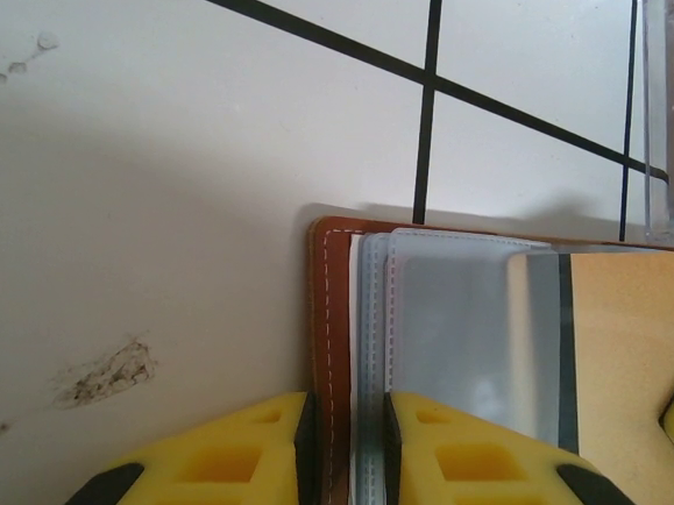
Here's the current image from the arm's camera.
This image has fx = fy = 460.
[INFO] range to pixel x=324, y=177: 0.098 metres
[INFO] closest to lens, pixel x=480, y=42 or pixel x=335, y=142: pixel x=335, y=142
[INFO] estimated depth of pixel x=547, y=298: 0.116 metres
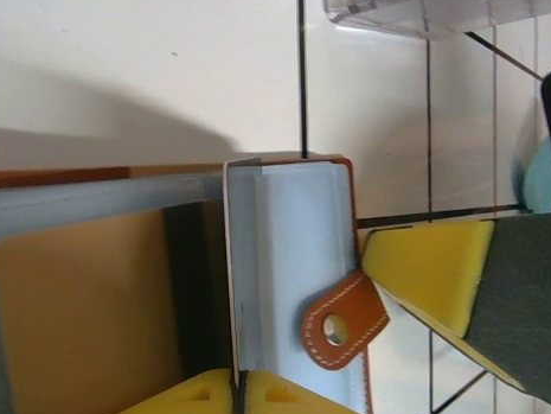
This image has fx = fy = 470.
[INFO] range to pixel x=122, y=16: 0.106 metres
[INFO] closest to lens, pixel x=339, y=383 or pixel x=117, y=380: pixel x=117, y=380
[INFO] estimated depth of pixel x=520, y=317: 0.136 metres
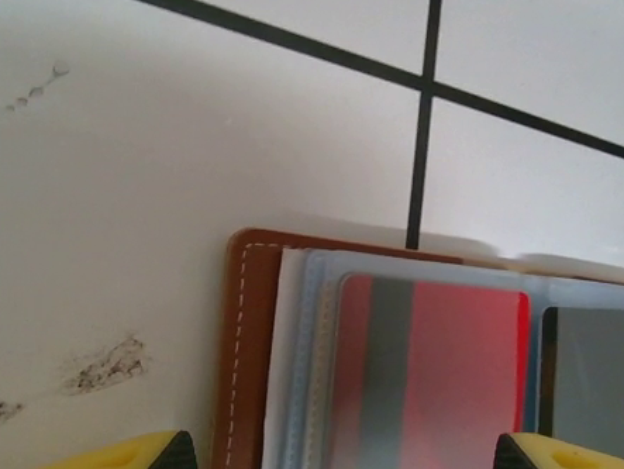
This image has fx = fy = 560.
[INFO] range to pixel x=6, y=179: 0.096 metres
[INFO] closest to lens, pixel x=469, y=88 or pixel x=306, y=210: pixel x=306, y=210
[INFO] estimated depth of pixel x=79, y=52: 0.102 metres
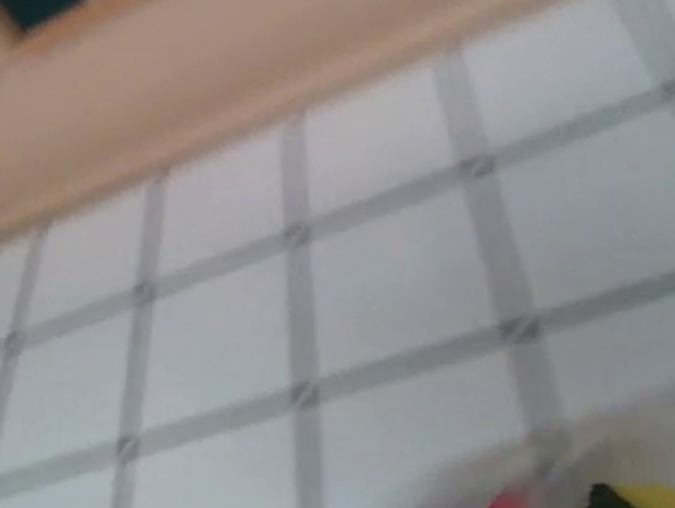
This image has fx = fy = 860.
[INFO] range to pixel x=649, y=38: 0.436 metres
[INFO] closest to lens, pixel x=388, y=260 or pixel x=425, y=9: pixel x=388, y=260
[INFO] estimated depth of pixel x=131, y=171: 0.571 metres
